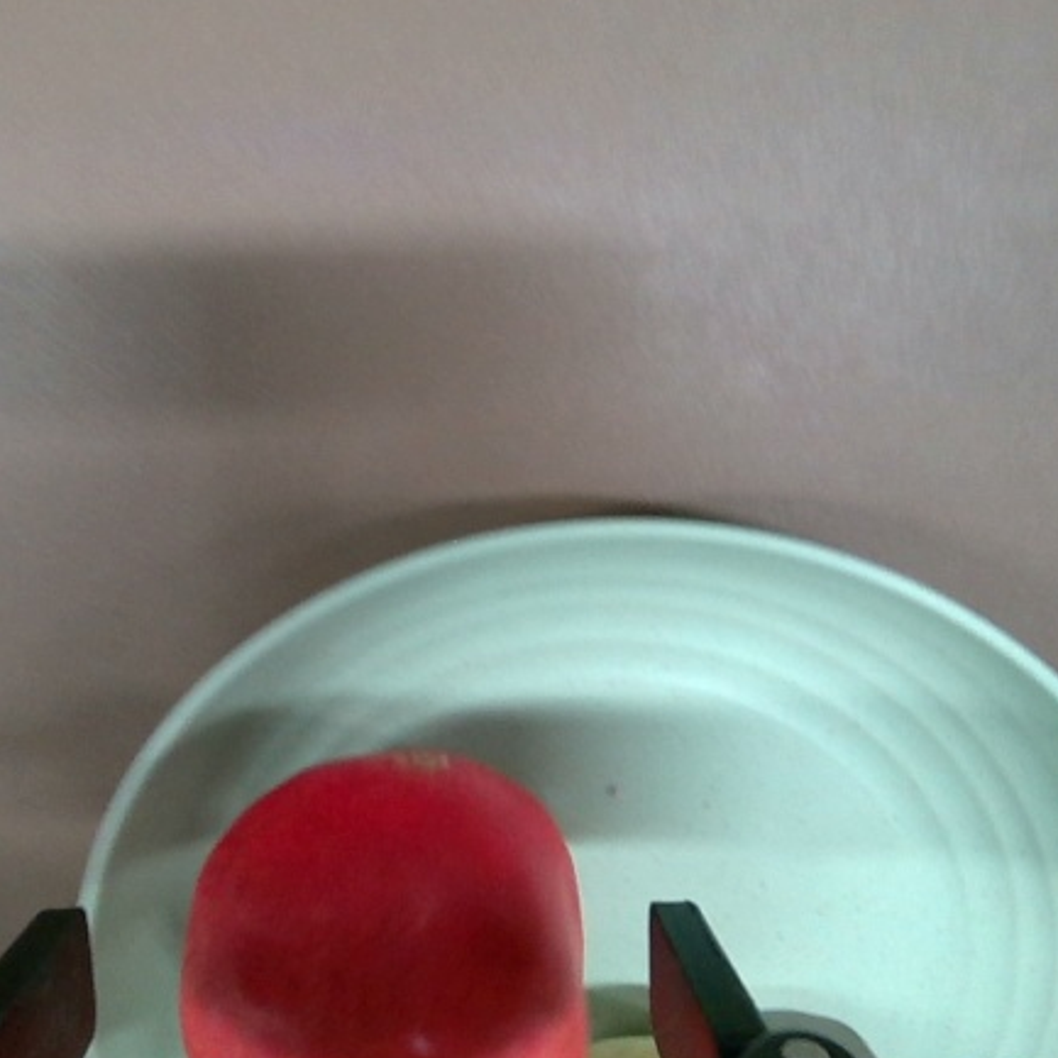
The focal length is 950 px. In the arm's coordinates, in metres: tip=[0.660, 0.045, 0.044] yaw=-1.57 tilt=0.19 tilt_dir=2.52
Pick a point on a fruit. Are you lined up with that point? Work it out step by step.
Fruit: pixel (387, 959)
Where the gripper would land: (371, 927)
Gap right in the image ≈ 0.005 m
Gap up in the image ≈ 0.006 m, after correcting for the viewing angle (in raw pixels, the point is below the landing spot)
Image right, in the arm's axes = (cos(yaw), sin(yaw)) = (cos(-1.57), sin(-1.57)) = (0.001, -1.000)
Image up, in the arm's axes = (-sin(yaw), cos(yaw)) = (1.000, 0.001)
Move = gap right × image right + gap up × image up = 0.005 × (0.001, -1.000) + 0.006 × (1.000, 0.001) = (0.006, -0.005) m
Target = tip + move = (0.660, 0.045) + (0.006, -0.005) = (0.666, 0.040) m
Distance to move = √(0.006² + (-0.005)²) = 0.008 m
Lined up (within 0.02 m)? 0.008 < 0.02, so yes
